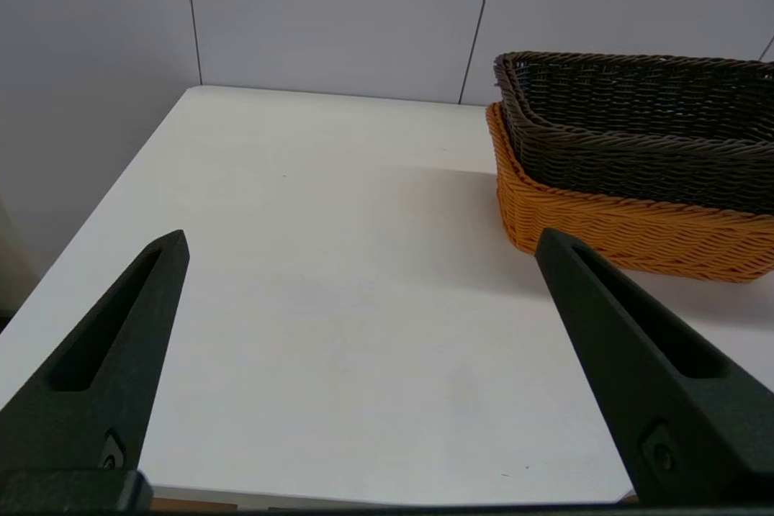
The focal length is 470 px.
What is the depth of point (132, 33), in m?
0.649
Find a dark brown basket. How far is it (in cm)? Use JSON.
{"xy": [646, 142], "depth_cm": 36.5}
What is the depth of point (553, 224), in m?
0.409
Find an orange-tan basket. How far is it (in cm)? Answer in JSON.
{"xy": [704, 243], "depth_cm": 39.7}
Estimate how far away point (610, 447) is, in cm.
30.8
